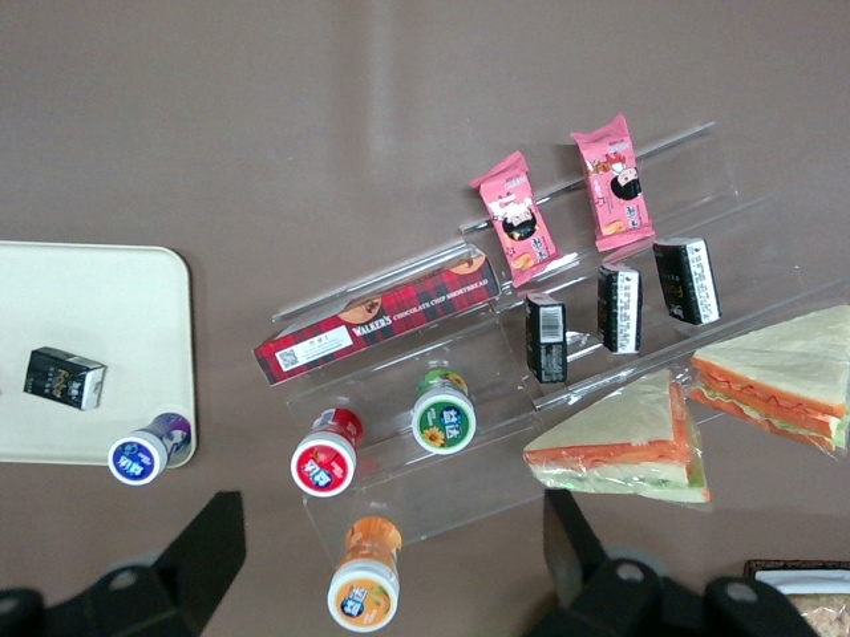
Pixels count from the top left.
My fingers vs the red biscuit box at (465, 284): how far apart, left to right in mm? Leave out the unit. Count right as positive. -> 40
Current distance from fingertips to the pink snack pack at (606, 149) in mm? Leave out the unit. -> 440
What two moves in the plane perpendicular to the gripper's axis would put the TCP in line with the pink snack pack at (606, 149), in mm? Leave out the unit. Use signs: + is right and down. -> 177, -173
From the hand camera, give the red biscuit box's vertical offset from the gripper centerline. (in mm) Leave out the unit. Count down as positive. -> -44
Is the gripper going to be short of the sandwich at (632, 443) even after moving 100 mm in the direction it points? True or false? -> True
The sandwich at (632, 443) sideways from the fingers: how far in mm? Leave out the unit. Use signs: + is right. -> 158
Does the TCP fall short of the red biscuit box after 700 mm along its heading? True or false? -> False
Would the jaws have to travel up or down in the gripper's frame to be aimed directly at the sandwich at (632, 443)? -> down
